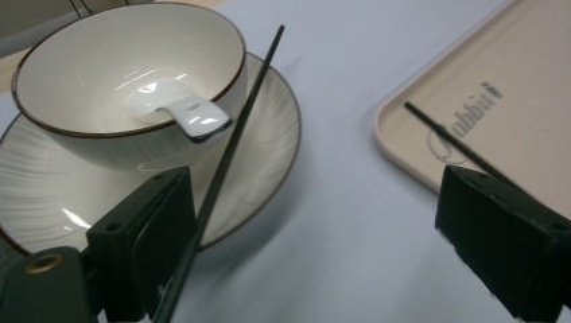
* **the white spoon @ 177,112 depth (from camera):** 12 centimetres
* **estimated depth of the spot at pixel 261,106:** 21 centimetres
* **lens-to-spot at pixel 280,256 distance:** 17 centimetres
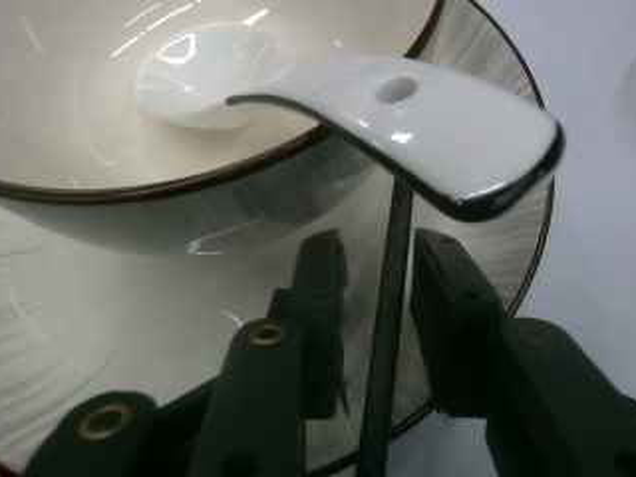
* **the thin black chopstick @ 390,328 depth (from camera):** 8 centimetres
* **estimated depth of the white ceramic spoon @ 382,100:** 6 centimetres
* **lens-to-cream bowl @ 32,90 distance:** 11 centimetres
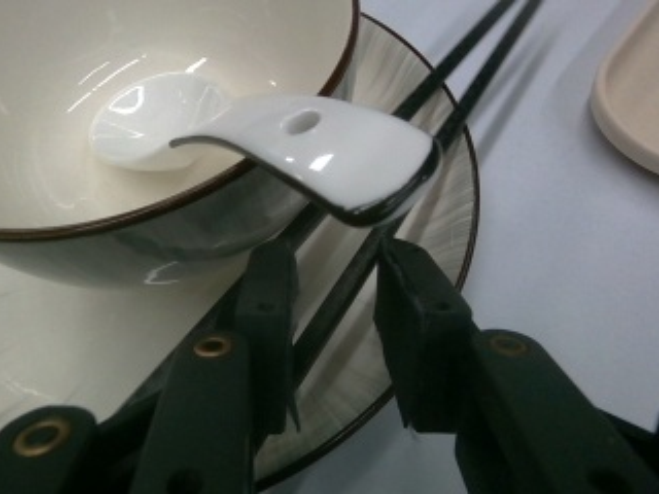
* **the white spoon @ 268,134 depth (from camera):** 7 centimetres
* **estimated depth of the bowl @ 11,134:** 12 centimetres
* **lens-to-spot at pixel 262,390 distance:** 7 centimetres
